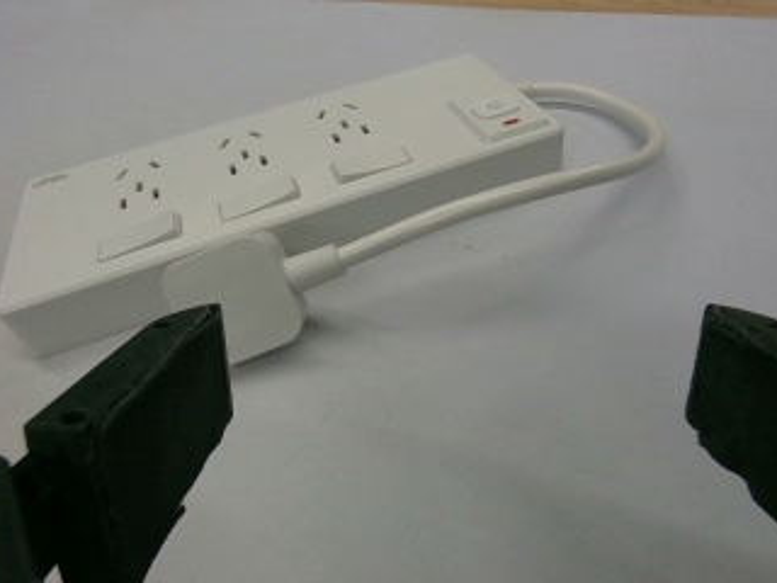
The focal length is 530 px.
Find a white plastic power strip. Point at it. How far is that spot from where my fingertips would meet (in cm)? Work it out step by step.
Where the fingertips would meet: pixel (451, 322), depth ≈ 11.2 cm
White plastic power strip: pixel (321, 168), depth ≈ 20.4 cm
Forward = object depth - fingertip depth = 20.4 - 11.2 = 9.2 cm
Right of the fingertips ≈ -4.3 cm
Down from the fingertips ≈ -5.4 cm
Total distance = √(forward² + right² + down²) = √(9.2² + (-4.3)² + (-5.4)²) = 11.5 cm
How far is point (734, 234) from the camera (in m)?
0.187
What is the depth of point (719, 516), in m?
0.123
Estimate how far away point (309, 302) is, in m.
0.189
